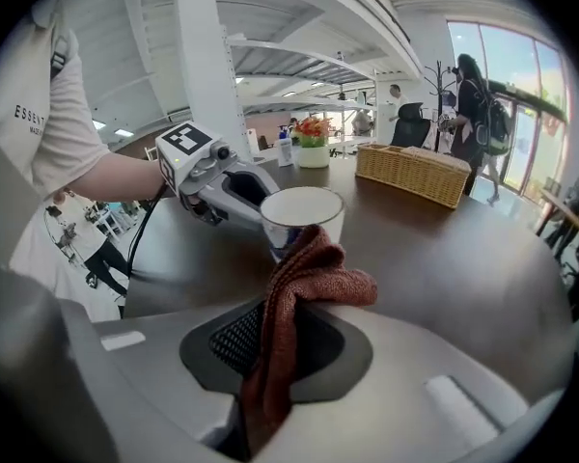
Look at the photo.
> point <263, 106> or point <274, 162> nearer to camera
The closer one is point <274, 162>.
> How far is the rust-brown cloth at <304, 282> from where the picture was taken?
Somewhere near 8.7 cm.
> How big is the depth gap between point <278, 166> and point <154, 203>?
It's 44.0 cm farther away.
> Point <387, 217> vs point <161, 278>, which is nearer the lens?
I'd say point <161, 278>.
> Give the depth of point <316, 312> relative to the camera.
The camera is 7.5 cm from point <316, 312>.
